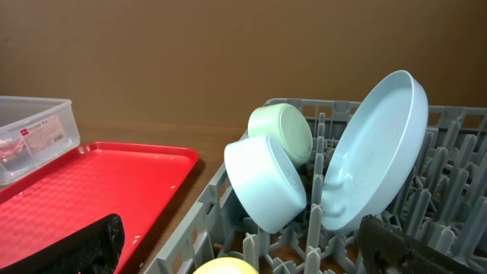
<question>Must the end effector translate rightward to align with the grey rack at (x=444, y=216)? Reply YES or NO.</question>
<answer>YES</answer>
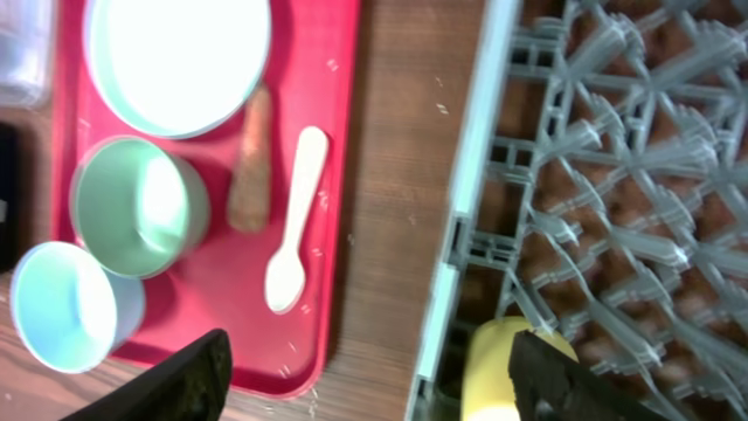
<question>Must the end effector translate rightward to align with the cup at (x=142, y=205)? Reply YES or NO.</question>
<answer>NO</answer>
